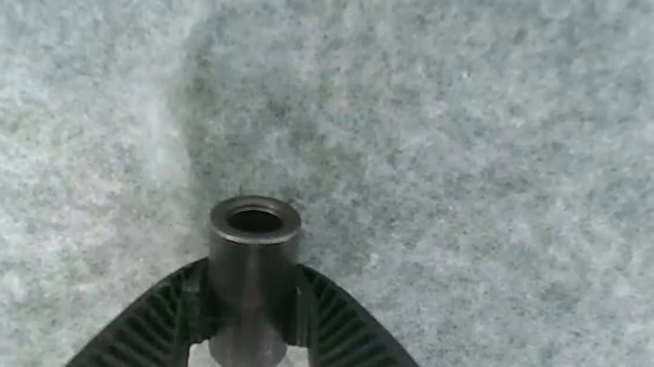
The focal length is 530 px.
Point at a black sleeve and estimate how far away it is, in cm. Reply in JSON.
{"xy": [250, 264], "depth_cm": 10.6}
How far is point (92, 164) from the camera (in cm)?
12.6
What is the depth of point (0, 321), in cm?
13.7
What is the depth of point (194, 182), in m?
0.126
